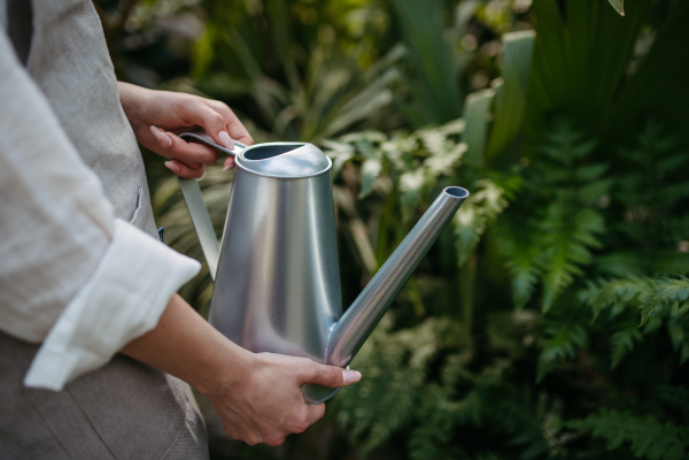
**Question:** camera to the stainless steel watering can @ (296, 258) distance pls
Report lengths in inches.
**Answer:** 19.4 inches

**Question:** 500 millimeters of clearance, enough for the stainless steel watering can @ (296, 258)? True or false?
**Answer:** true

